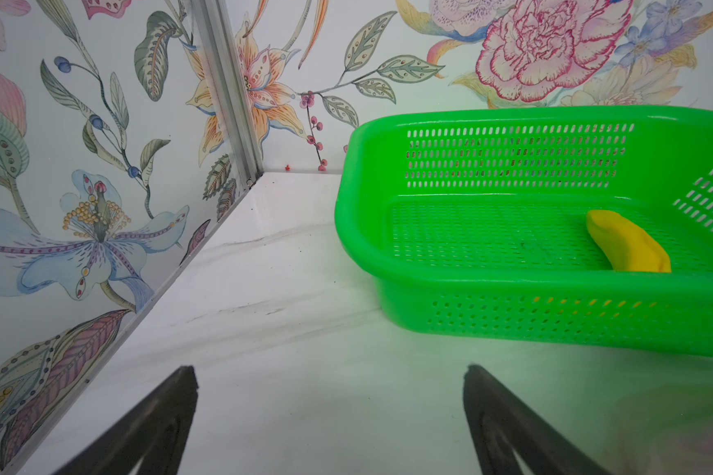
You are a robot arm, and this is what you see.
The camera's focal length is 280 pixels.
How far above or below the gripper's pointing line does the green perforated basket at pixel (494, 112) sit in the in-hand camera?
up by 0.054 m
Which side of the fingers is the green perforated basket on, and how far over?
right by 0.199 m
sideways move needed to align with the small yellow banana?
right by 0.255 m
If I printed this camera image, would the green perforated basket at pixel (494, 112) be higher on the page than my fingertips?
yes
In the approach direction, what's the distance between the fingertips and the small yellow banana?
~0.137 m
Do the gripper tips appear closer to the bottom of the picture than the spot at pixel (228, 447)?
no
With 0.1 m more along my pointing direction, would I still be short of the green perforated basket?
yes
